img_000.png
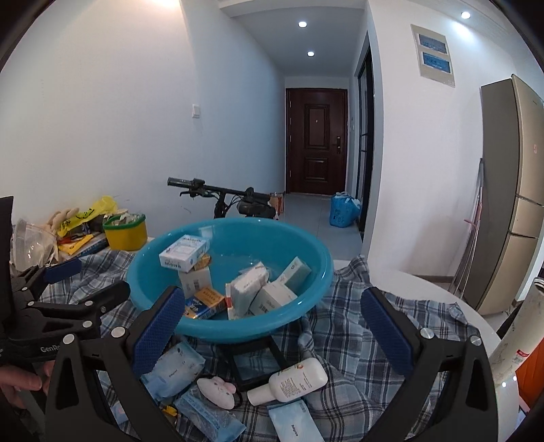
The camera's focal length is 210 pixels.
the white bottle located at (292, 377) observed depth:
0.173 m
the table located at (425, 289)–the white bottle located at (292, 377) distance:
0.376 m
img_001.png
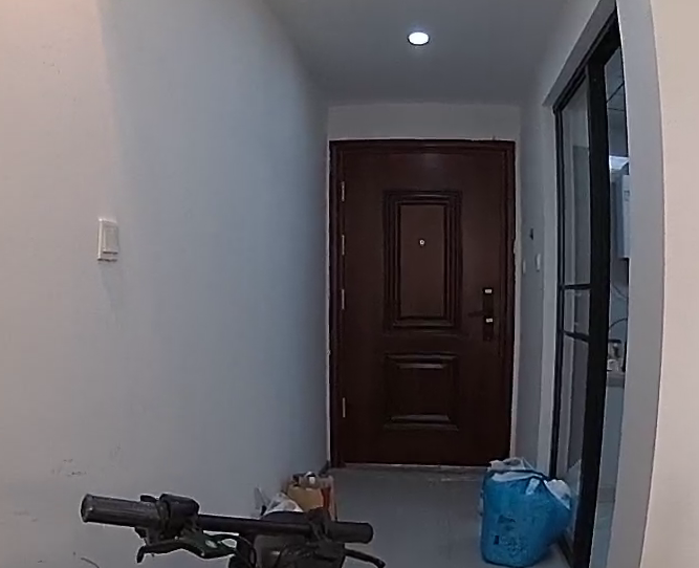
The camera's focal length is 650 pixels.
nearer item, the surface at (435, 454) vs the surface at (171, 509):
the surface at (171, 509)
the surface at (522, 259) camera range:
3.971 m
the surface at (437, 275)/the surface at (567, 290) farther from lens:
the surface at (437, 275)
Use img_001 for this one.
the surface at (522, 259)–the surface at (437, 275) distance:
0.564 m
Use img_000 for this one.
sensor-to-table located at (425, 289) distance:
0.362 m
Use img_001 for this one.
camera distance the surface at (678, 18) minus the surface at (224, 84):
-0.694 m
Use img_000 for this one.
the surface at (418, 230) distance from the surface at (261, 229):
1.440 m
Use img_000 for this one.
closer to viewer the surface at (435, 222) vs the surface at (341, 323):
the surface at (341, 323)
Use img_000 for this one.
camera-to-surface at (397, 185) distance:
1.268 m
